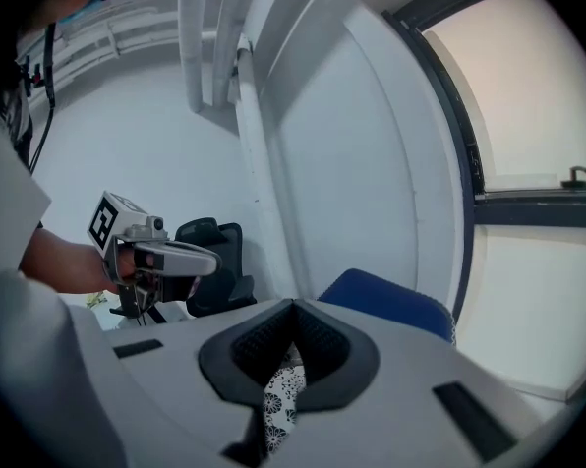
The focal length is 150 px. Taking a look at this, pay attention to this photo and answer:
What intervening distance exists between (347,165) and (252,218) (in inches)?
35.36

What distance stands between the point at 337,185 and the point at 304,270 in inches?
26.48

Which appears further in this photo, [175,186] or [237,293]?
[175,186]

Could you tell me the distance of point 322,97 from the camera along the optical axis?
44.2 cm

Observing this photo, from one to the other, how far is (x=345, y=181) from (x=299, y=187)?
34.0 cm

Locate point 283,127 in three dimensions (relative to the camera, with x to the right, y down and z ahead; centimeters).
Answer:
(-5.5, -62.8, 75.5)

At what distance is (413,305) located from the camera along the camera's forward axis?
20.1 cm

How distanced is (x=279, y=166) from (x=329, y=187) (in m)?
0.480

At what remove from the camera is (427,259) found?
0.982 ft

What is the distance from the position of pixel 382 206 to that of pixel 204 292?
3.602ft

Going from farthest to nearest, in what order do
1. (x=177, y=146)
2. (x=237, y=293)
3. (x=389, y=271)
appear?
(x=177, y=146) > (x=237, y=293) > (x=389, y=271)

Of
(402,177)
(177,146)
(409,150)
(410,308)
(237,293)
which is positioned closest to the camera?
(410,308)

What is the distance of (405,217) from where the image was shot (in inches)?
13.56

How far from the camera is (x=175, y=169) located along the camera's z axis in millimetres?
894

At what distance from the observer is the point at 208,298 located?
2.896 feet

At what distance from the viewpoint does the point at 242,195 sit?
44.99 inches

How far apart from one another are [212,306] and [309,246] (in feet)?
2.521

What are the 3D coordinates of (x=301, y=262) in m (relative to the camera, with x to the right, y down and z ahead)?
(0.058, 0.196, 1.023)

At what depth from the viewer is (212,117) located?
0.958m

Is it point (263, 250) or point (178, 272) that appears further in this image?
point (263, 250)

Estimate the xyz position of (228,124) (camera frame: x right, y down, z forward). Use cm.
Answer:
(-55.1, -93.2, 102.4)

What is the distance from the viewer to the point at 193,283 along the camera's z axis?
0.593 feet

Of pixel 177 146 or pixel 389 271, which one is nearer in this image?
pixel 389 271
